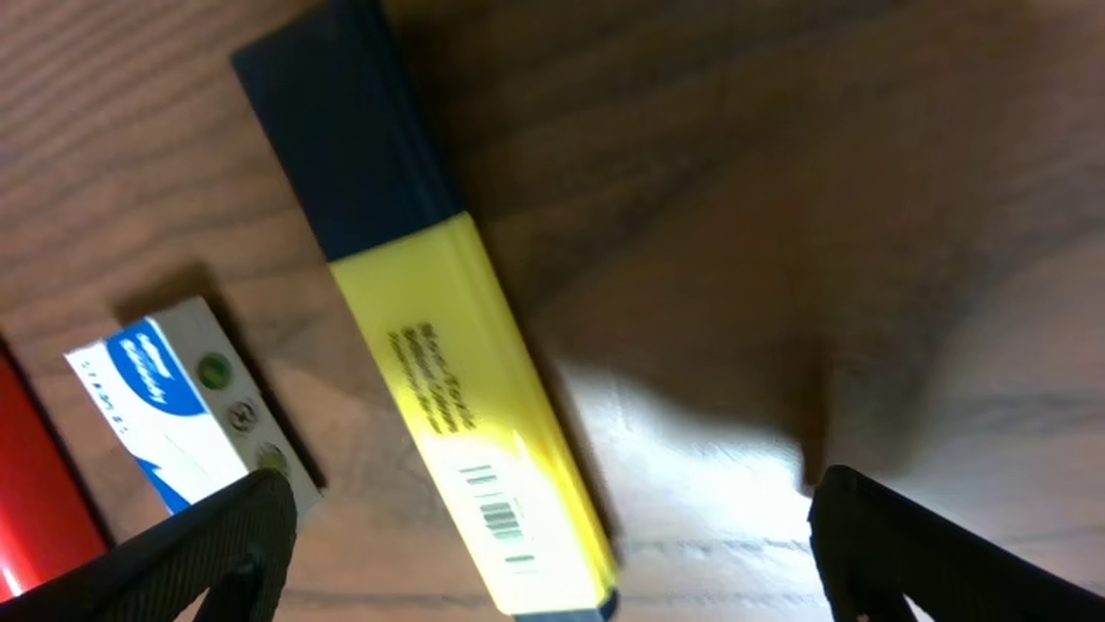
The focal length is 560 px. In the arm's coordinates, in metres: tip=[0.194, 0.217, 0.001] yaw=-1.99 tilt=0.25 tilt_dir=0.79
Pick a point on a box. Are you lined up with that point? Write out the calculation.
Box: at (170, 387)
Spot straight below the gripper: (551, 500)
Offset right in the picture ≈ -0.074 m
Offset up in the picture ≈ 0.014 m
Picture right, in the arm's axes = (cos(yaw), sin(yaw)) = (cos(-1.99), sin(-1.99)) = (-0.407, -0.913)
Picture up, in the arm's axes = (-sin(yaw), cos(yaw)) = (0.913, -0.407)
Move = offset right × picture right + offset up × picture up = -0.074 × (-0.407, -0.913) + 0.014 × (0.913, -0.407) = (0.043, 0.062) m
Target = tip + move = (0.194, 0.217) + (0.043, 0.062) = (0.237, 0.279) m
Length of the move = √(0.043² + 0.062²) = 0.075 m
Lined up (within 0.02 m)? 0.075 ≥ 0.02, so no
